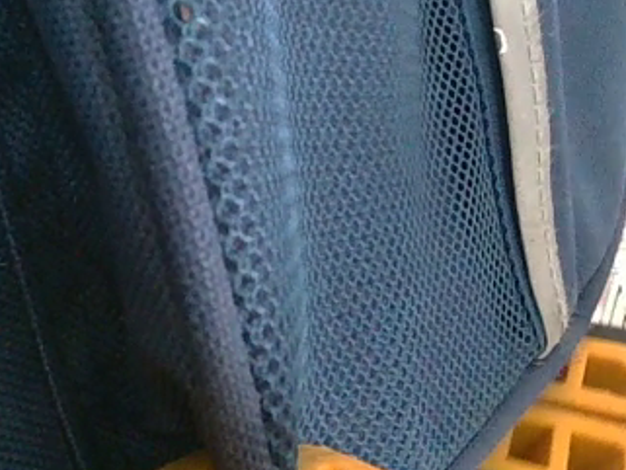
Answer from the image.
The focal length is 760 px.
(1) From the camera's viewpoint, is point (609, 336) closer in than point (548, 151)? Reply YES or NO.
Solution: NO
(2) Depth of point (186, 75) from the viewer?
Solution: 2.4 inches
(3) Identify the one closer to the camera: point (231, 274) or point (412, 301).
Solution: point (231, 274)
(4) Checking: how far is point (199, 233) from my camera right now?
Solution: 2.5 inches
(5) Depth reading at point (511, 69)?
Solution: 4.6 inches
